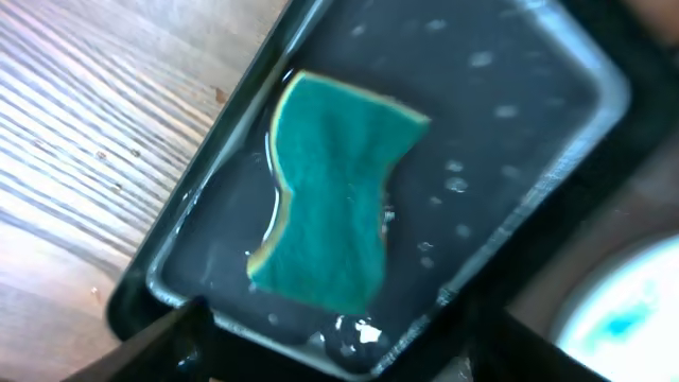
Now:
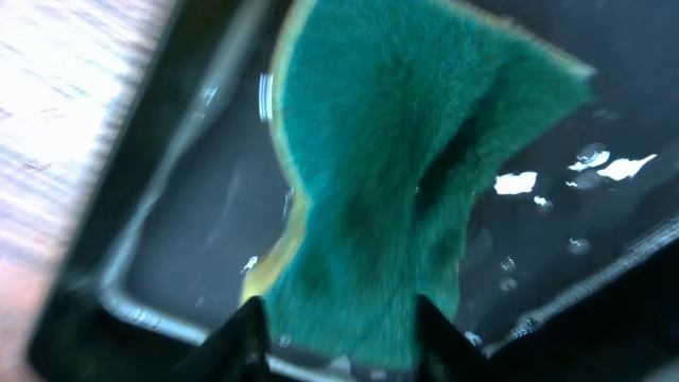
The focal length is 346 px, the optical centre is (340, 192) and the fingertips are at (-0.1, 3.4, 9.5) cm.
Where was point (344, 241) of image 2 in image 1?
[311, 214]
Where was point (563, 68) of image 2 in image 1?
[408, 117]
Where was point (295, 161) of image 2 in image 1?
[284, 168]
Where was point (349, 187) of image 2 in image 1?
[314, 182]
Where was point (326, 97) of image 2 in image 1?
[300, 134]
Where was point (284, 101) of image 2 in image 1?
[279, 137]
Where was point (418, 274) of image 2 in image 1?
[357, 238]
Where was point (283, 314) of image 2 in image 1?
[276, 276]
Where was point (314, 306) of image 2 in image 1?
[295, 264]
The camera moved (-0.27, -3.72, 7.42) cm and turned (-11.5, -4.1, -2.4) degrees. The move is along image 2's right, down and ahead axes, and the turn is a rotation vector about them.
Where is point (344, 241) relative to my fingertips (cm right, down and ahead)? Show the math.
Same point in image 1: (311, 214)
Lens distortion: small
Without the rotation = (311, 214) rotated by (11.5, 4.1, 2.4) degrees = (336, 144)
Shift in y = 144 − 241 = -97 px
Pixels from centre = 144 − 192 = -48 px
Depth = (focal length × move down − pixels from centre × move ahead) / shift = (346 × (-3.72) − (-48) × 7.42) / (-97) = (-1287.12 − (-356.16)) / (-97) = -930.96 / (-97) = 9.6 cm
Right of the camera = (x − centre x) × depth / focal length = (344 − 340) × 9.6 / 346 = 0.1 cm
Down from the camera = (y − centre y) × depth / focal length = (241 − 192) × 9.6 / 346 = 1.4 cm
Offset = (right, down, depth) − fingertips = (0.1, 1.4, 9.6) − (-0.1, 3.4, 9.5) = (0.2, -2.0, 0.1) cm
If I closed now, would that point be between the fingertips? maybe
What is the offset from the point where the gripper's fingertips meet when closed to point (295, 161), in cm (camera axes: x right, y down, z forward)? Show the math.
Same point in image 1: (284, 168)
Lens distortion: small
Without the rotation = (284, 168) rotated by (11.5, 4.1, 2.4) degrees = (310, 95)
Shift in y = 95 − 161 = -66 px
Pixels from centre = 95 − 192 = -97 px
Depth = (focal length × move down − pixels from centre × move ahead) / shift = (346 × (-3.72) − (-97) × 7.42) / (-66) = (-1287.12 − (-719.74)) / (-66) = -567.38 / (-66) = 8.6 cm
Right of the camera = (x − centre x) × depth / focal length = (295 − 340) × 8.6 / 346 = -1.1 cm
Down from the camera = (y − centre y) × depth / focal length = (161 − 192) × 8.6 / 346 = -0.8 cm
Offset = (right, down, depth) − fingertips = (-1.1, -0.8, 8.6) − (-0.1, 3.4, 9.5) = (-1.0, -4.2, -0.9) cm
If I closed now, would that point be between the fingertips? no
